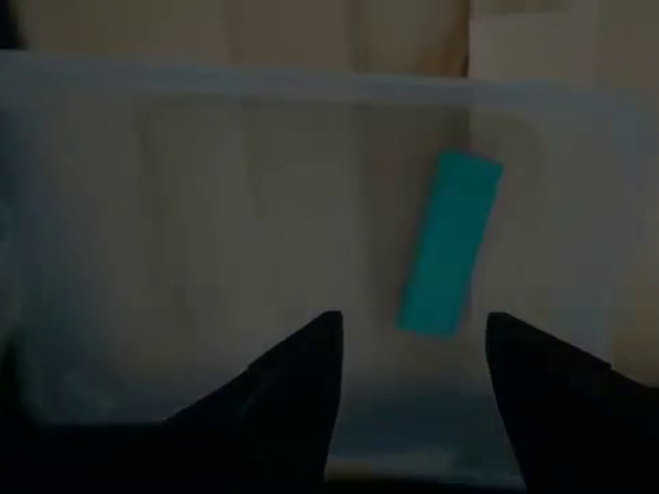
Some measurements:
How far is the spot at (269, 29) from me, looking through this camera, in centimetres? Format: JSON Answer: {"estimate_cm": 17.6}
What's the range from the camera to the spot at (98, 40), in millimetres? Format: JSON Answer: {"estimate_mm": 190}
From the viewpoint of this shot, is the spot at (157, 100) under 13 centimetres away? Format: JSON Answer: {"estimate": false}
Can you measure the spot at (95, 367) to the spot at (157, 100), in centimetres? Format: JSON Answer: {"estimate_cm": 14.1}
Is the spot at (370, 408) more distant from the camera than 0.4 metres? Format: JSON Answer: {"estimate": false}
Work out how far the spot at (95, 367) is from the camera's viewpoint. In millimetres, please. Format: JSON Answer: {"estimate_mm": 242}
